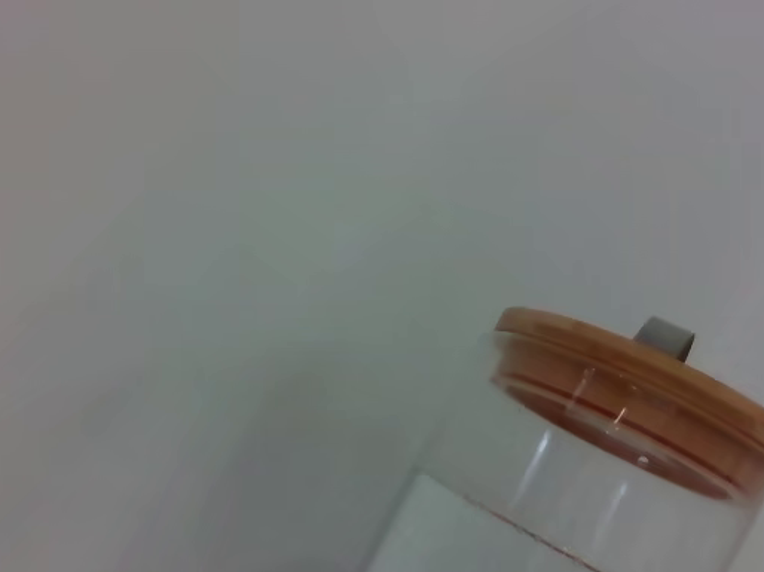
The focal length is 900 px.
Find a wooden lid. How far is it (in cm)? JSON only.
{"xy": [650, 409], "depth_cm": 35.8}
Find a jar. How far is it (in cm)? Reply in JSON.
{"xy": [587, 489], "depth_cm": 37.0}
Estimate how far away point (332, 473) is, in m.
0.528
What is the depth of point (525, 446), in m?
0.384
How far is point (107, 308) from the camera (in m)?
0.493
